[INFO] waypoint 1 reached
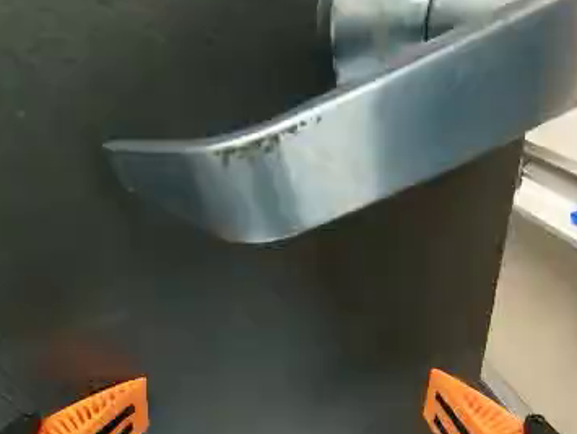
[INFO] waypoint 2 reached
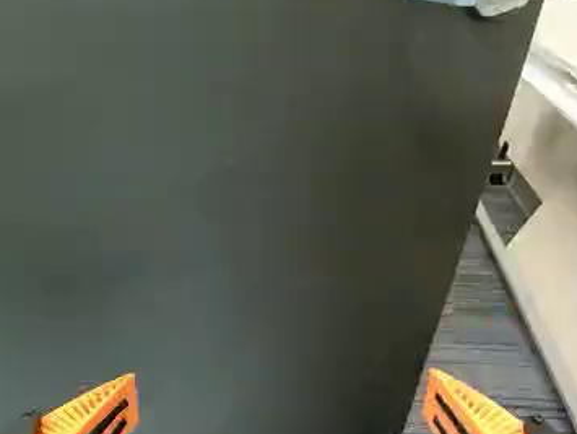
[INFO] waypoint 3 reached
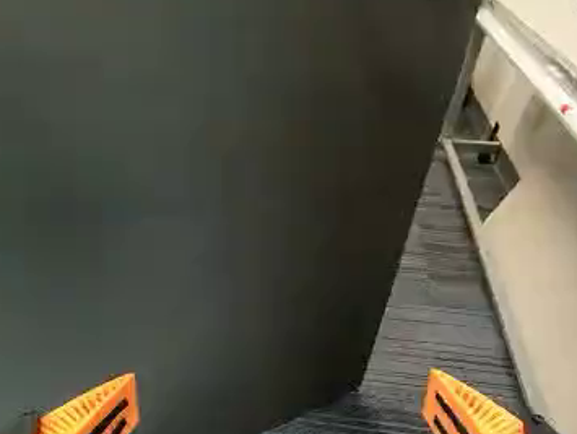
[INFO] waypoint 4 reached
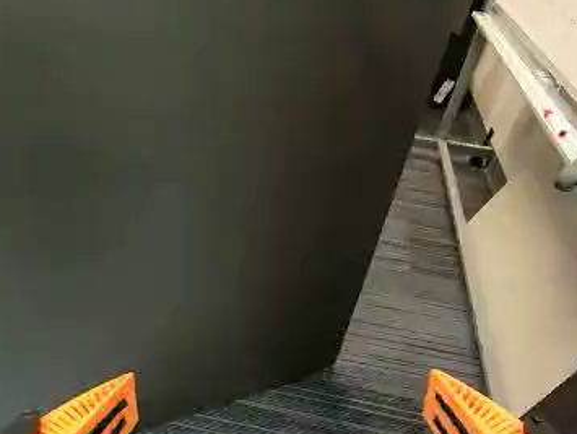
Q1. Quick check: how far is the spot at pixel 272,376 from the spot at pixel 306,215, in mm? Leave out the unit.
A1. 536

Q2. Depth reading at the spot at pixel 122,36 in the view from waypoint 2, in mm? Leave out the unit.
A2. 270

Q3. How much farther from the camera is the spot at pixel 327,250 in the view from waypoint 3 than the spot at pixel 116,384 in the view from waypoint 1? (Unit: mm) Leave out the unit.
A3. 509

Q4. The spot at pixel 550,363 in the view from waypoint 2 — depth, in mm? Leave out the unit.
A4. 1077

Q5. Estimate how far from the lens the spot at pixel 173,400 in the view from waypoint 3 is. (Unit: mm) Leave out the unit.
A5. 691

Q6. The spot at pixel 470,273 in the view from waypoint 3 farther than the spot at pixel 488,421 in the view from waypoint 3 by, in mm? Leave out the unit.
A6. 1385

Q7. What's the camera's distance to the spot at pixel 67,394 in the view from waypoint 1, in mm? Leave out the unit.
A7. 145

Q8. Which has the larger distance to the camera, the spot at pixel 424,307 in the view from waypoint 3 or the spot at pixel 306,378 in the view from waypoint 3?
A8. spot at pixel 424,307 in the view from waypoint 3

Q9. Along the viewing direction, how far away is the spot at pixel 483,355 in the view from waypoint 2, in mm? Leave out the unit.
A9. 1198

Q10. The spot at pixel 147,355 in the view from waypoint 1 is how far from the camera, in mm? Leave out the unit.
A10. 154

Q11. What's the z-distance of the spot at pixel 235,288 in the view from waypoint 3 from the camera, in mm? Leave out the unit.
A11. 605

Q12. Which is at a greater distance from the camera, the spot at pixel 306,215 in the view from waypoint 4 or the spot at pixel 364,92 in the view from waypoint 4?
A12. spot at pixel 306,215 in the view from waypoint 4

